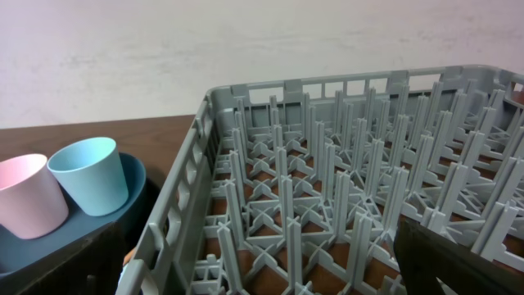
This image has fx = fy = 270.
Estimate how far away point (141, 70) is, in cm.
56.7
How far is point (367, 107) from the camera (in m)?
0.433
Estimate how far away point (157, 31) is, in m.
0.525
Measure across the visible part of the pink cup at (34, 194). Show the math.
Actual span ~ 10.2 cm
Edge pixels: (34, 153), (34, 238)
Apparent span = 238 - 153 = 85 px
